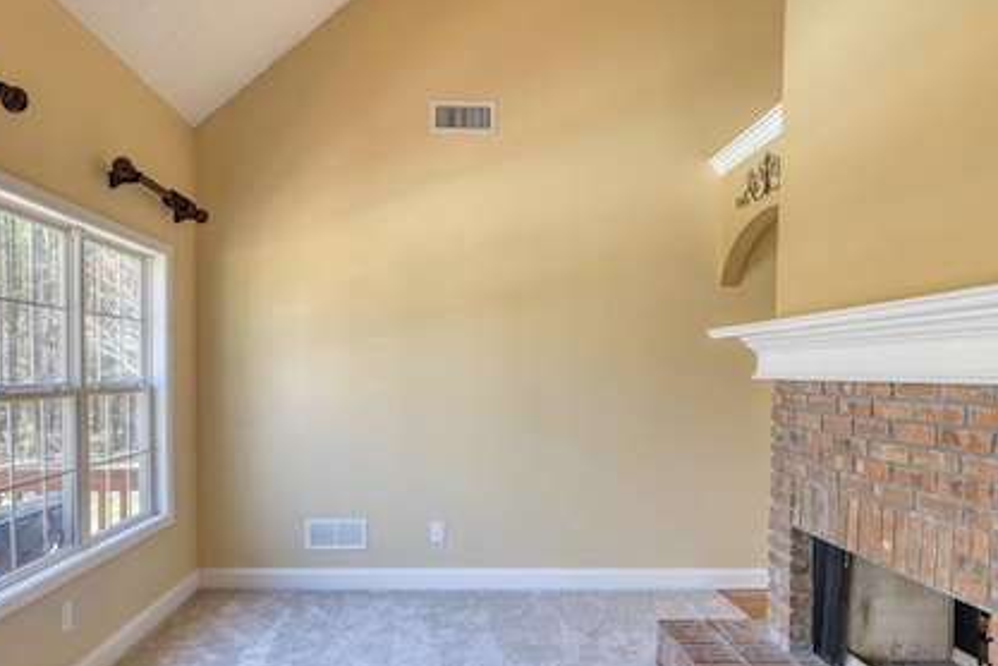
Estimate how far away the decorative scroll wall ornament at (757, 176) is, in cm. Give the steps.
Endpoints: (780, 158), (735, 207)
Physical span ≈ 37.0 cm
Span in the image = √((780 - 735)² + (207 - 158)²) = 67 px
Focal length ≈ 650 px
Depth = focal length · physical span / span in the image = 650 · 37.0 / 67 = 359.0 cm
